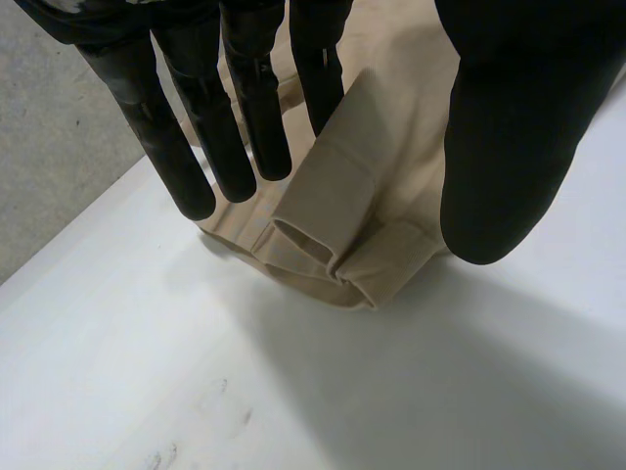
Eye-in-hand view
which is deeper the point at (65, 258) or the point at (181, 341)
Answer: The point at (65, 258).
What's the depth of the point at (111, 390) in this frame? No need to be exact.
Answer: 0.22 metres.
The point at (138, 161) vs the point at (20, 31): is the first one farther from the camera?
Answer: Yep.
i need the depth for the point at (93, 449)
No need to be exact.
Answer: 0.19 metres.
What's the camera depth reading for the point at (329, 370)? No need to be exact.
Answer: 0.16 metres.
